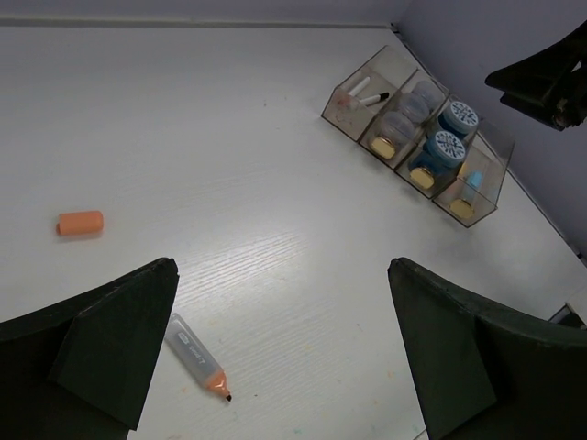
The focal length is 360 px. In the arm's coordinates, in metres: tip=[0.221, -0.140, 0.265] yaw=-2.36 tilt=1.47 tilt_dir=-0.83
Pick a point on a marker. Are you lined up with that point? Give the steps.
Marker: pixel (190, 350)
Spot straight below the gripper: (205, 372)
Offset right in the image ≈ -0.018 m
Offset up in the image ≈ 0.020 m
Image right, in the arm's axes = (cos(yaw), sin(yaw)) = (cos(-2.36), sin(-2.36)) = (-0.710, -0.704)
Image up, in the arm's axes = (-sin(yaw), cos(yaw)) = (0.704, -0.710)
Move = offset right · image right + offset up · image up = -0.018 · (-0.710, -0.704) + 0.020 · (0.704, -0.710) = (0.027, -0.002) m
Goal = tip + move = (0.221, -0.140) + (0.027, -0.002) = (0.248, -0.142) m
Length of the move = √(0.027² + (-0.002)²) = 0.027 m
Lined up (within 0.02 m)? 0.027 ≥ 0.02, so no
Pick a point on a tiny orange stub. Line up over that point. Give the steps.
Tiny orange stub: pixel (88, 222)
Spot straight below the gripper: (205, 372)
Offset right in the image ≈ -0.140 m
Offset up in the image ≈ 0.137 m
Image right, in the arm's axes = (cos(yaw), sin(yaw)) = (cos(-2.36), sin(-2.36)) = (-0.710, -0.704)
Image up, in the arm's axes = (-sin(yaw), cos(yaw)) = (0.704, -0.710)
Move = offset right · image right + offset up · image up = -0.140 · (-0.710, -0.704) + 0.137 · (0.704, -0.710) = (0.196, 0.001) m
Goal = tip + move = (0.221, -0.140) + (0.196, 0.001) = (0.417, -0.139) m
Length of the move = √(0.196² + 0.001²) = 0.196 m
Already lined up (within 0.02 m)? 0.196 ≥ 0.02, so no
